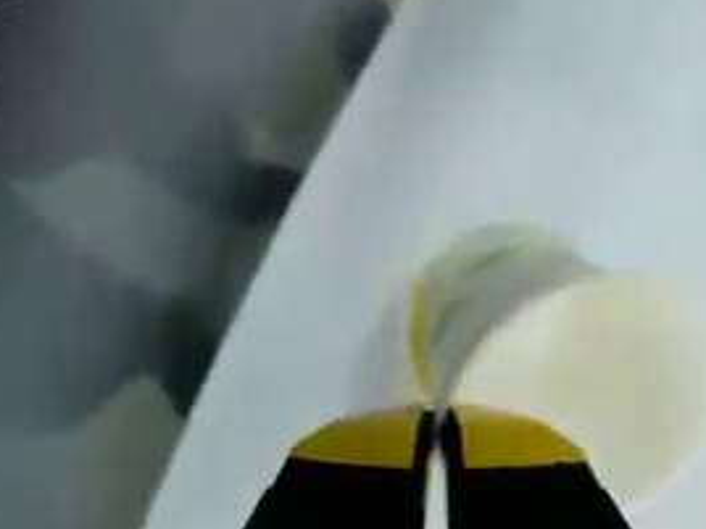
[request] Find the distance between the spot at pixel (x=85, y=351) and the camera. Use millimetres.
[reply] 266
[request] how far the spot at pixel (x=309, y=153) from the spot at pixel (x=172, y=419)
Use millimetres.
[reply] 185
[request] Need to know if the spot at pixel (x=309, y=153) is further from the camera than the spot at pixel (x=304, y=203).
[reply] yes
[request] Answer this for the image: the spot at pixel (x=172, y=419) closer to the camera than the spot at pixel (x=591, y=322)?
[reply] no
